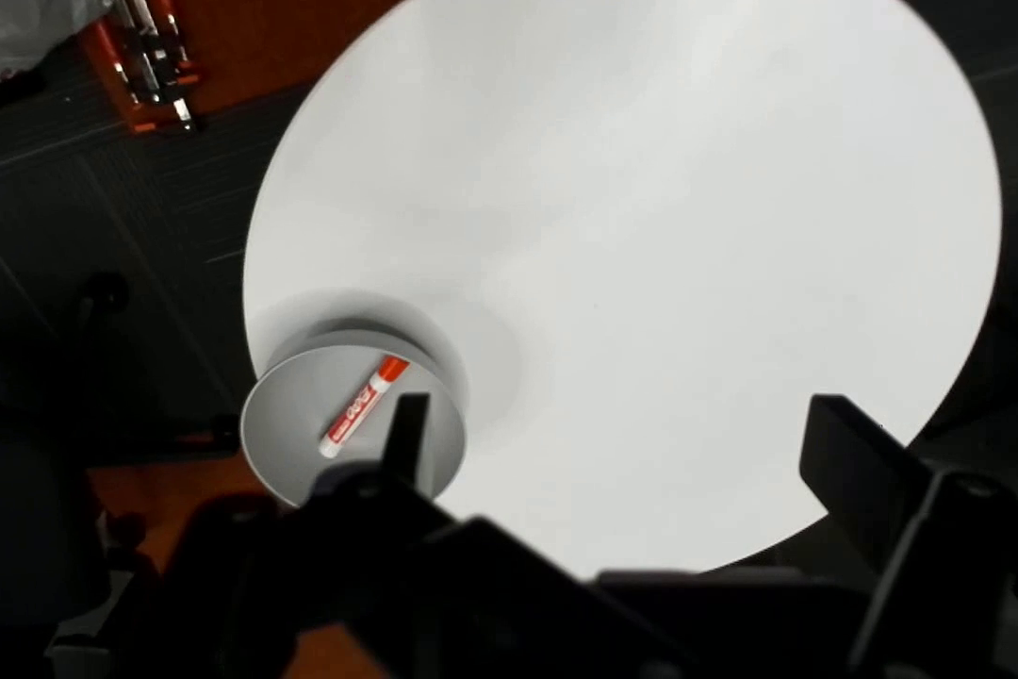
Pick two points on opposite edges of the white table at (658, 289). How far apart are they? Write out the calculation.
Real span: about 61.0 cm
Opposite edges: (243, 289), (993, 289)
Span in the image = 993 - 243 = 750 px
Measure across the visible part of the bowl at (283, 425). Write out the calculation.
Real span: about 16.3 cm
Opposite edges: (240, 422), (459, 409)
Span in the image = sqrt((459 - 240)^2 + (422 - 409)^2) = 219 px
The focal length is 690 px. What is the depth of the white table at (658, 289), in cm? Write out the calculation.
Distance from the camera = focal length * real span / span in the image = 690 * 61.0 / 750 = 56.1 cm
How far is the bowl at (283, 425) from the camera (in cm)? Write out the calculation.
Distance from the camera = focal length * real span / span in the image = 690 * 16.3 / 219 = 51.4 cm
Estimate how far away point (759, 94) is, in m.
0.488
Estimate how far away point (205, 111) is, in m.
1.188
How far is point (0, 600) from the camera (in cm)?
116.0
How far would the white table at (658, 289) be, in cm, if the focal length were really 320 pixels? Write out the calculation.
Distance from the camera = focal length * real span / span in the image = 320 * 61.0 / 750 = 26.0 cm
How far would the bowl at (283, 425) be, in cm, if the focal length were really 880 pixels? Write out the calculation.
Distance from the camera = focal length * real span / span in the image = 880 * 16.3 / 219 = 65.5 cm
